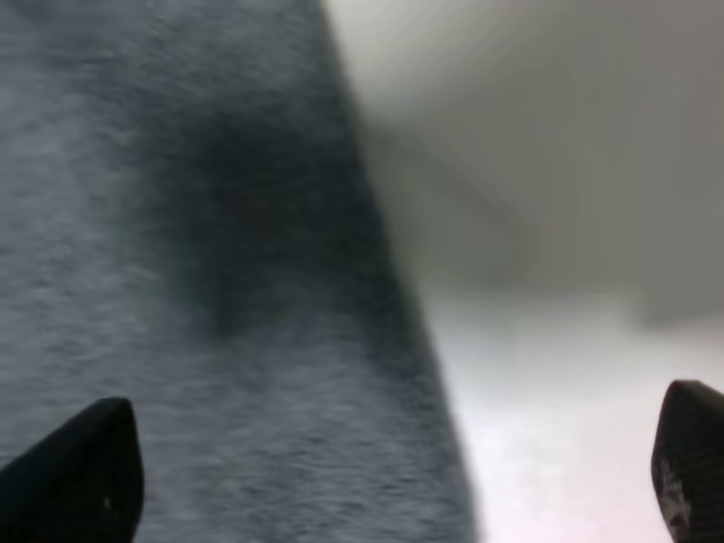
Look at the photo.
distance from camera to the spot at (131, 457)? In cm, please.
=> 12.3
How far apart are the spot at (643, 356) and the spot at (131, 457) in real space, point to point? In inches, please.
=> 4.1
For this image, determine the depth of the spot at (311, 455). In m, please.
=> 0.157
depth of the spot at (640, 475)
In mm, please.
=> 149
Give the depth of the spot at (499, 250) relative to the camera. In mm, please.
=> 145
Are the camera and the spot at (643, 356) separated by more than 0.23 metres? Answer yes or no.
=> no
